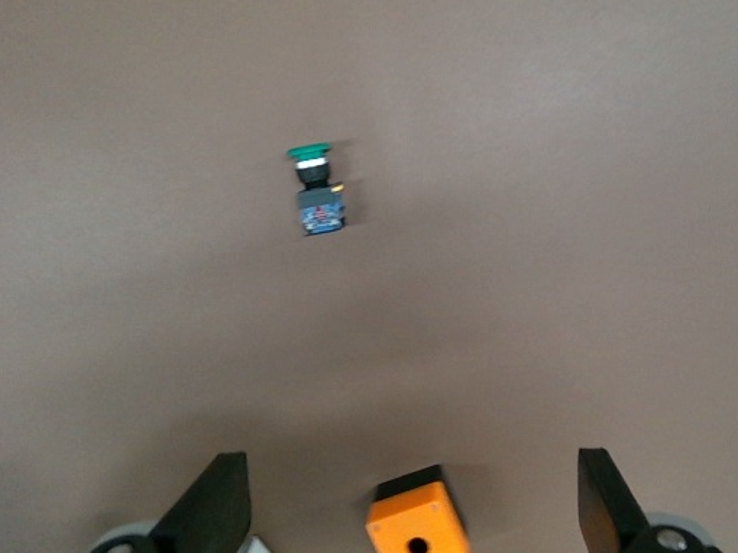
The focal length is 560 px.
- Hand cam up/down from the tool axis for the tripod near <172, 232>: not in this picture
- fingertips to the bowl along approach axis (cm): not visible
